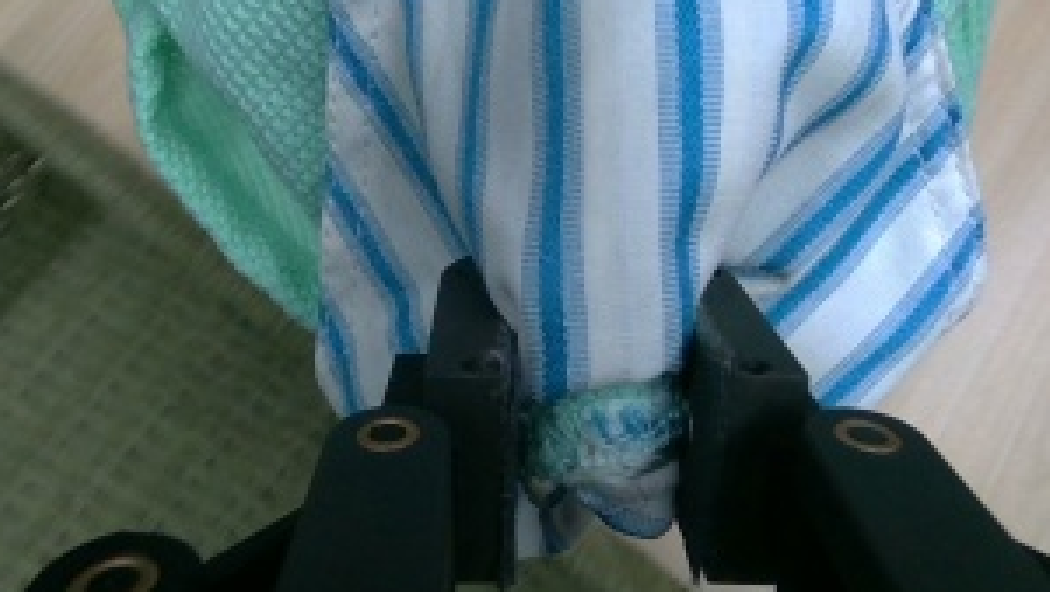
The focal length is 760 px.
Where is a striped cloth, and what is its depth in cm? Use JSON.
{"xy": [645, 106], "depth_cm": 7.5}
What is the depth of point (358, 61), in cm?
9.5
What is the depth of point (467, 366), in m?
0.078
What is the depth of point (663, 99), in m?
0.075
